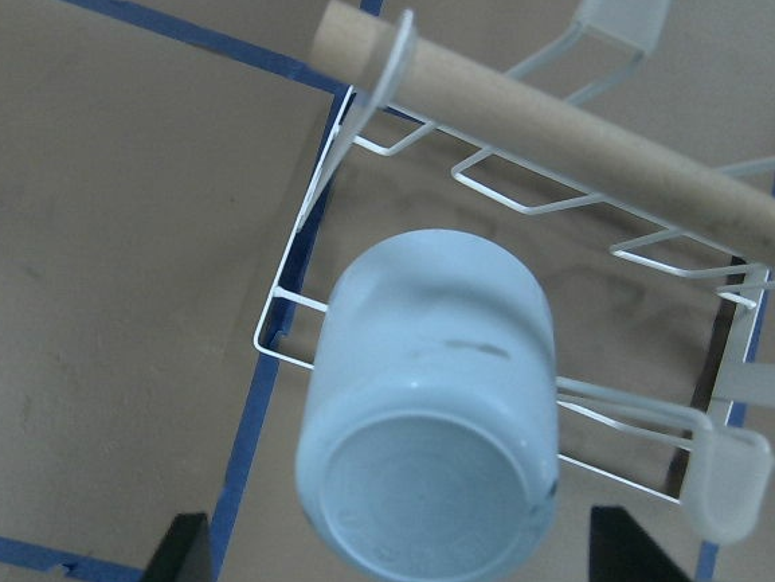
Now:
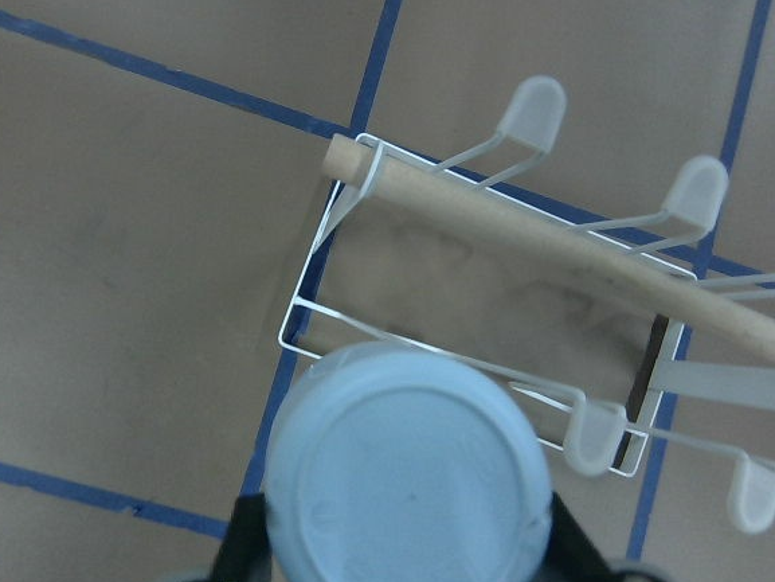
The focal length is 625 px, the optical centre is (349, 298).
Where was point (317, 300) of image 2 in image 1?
[303, 292]
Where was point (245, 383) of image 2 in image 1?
[211, 399]
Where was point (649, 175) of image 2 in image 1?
[707, 136]
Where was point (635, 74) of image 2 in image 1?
[688, 14]
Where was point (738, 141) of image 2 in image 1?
out of view
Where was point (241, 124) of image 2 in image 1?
[203, 68]
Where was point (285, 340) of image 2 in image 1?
[262, 344]
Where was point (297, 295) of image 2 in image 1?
[277, 284]
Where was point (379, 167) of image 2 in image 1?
[406, 51]
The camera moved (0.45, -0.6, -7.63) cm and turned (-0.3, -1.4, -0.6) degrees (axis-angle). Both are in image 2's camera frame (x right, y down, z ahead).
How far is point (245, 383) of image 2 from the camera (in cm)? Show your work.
Same point in image 1: (211, 399)
Lens distortion: small
With the camera's turn undone = (211, 399) rotated by (0.3, 1.4, 0.6) degrees = (226, 394)
Shift in x = 226 - 245 = -19 px
Pixels from centre = 226 - 349 = -123 px
Depth = (focal length * move right - pixels from centre * move ahead) / shift = (625 * 0.45 - (-123) * (-7.63)) / (-19) = (281.25 - 938.49) / (-19) = -657.24 / (-19) = 34.6 cm
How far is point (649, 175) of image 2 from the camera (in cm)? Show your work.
Same point in image 1: (707, 136)
Lens distortion: small
With the camera's turn undone = (707, 136) rotated by (0.3, 1.4, 0.6) degrees = (730, 134)
Shift in x = 730 - 649 = 81 px
Pixels from centre = 730 - 349 = 381 px
Depth = (focal length * move right - pixels from centre * move ahead) / shift = (625 * 0.45 - 381 * (-7.63)) / 81 = (281.25 - (-2907.03)) / 81 = 3188.28 / 81 = 39.4 cm
